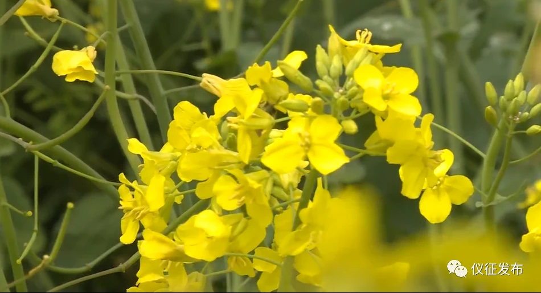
Q: Longest visible extent of the curved stem at <159, 72> in inches? Round it. Spell it out.
A: One inch
Q: the depth at the yellow blossom on stalk at <307, 146> in inches? Round it. Spell it out.
A: Seven inches
